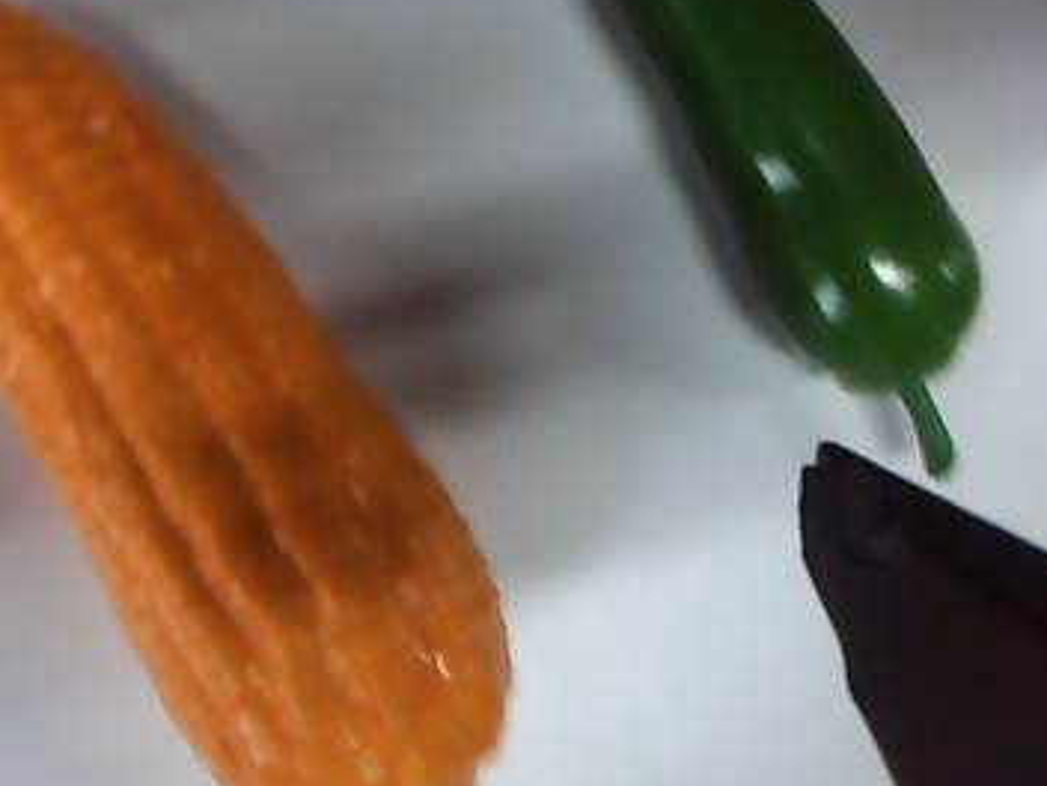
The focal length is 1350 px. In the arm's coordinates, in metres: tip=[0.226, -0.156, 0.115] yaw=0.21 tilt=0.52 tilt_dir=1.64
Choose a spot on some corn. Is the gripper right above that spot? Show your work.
Corn: at (292, 570)
Where the gripper would land: (332, 483)
Offset right in the image ≈ -0.005 m
Offset up in the image ≈ -0.009 m
Image right, in the arm's axes = (cos(yaw), sin(yaw)) = (cos(0.21), sin(0.21)) = (0.978, 0.208)
Image up, in the arm's axes = (-sin(yaw), cos(yaw)) = (-0.208, 0.978)
Move = offset right · image right + offset up · image up = -0.005 · (0.978, 0.208) + (-0.009) · (-0.208, 0.978) = (-0.003, -0.010) m
Goal = tip + move = (0.226, -0.156) + (-0.003, -0.010) = (0.223, -0.166) m
Distance to move = √((-0.003)² + (-0.010)²) = 0.010 m
Lined up (within 0.02 m)? 0.010 < 0.02, so yes
